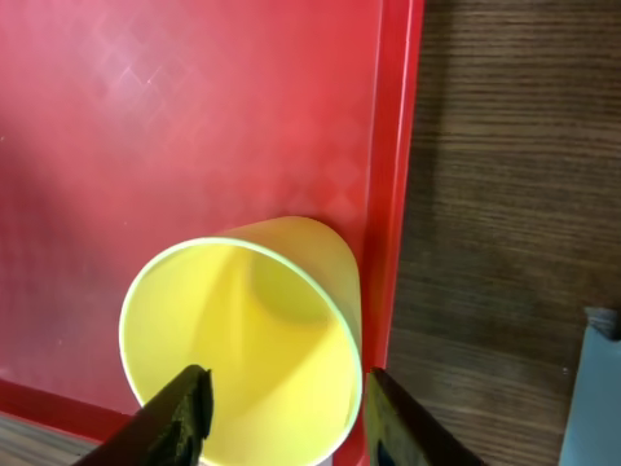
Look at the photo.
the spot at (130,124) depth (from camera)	205 mm
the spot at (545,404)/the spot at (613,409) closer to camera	the spot at (613,409)
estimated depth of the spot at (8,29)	209 mm
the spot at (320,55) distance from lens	175 mm
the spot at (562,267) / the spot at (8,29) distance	290 mm
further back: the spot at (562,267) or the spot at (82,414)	the spot at (82,414)
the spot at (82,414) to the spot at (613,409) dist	275 mm
